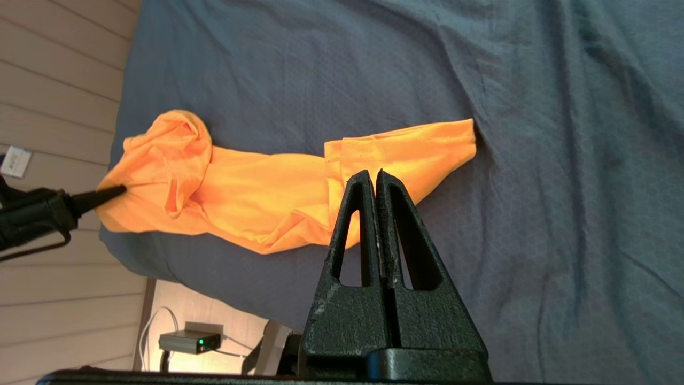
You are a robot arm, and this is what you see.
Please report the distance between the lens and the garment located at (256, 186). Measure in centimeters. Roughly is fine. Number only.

43

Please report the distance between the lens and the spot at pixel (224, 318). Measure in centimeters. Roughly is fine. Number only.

130

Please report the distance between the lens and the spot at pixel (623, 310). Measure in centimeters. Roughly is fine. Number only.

23

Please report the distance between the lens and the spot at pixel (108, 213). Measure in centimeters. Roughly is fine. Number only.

57

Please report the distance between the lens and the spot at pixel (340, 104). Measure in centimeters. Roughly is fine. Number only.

40

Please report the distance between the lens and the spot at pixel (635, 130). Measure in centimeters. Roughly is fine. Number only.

25

